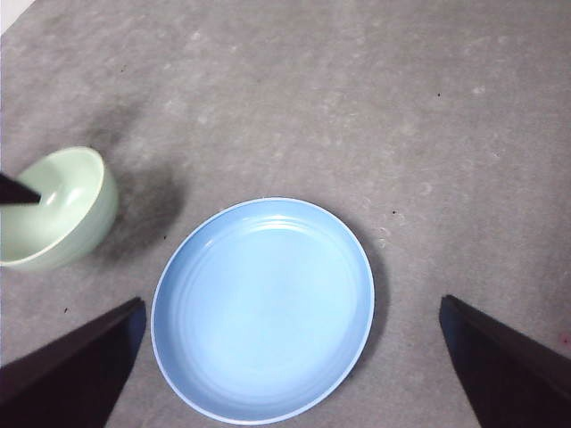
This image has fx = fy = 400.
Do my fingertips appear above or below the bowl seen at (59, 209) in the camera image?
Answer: Below.
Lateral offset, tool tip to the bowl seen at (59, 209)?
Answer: Left by 24.8 cm.
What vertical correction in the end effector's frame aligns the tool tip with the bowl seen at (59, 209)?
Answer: Down by 8.1 cm.
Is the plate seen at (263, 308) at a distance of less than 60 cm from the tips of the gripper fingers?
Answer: Yes.
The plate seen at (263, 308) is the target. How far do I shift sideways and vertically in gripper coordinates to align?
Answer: Left by 2.7 cm and down by 14.5 cm.
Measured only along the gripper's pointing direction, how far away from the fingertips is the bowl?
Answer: 29.9 cm.
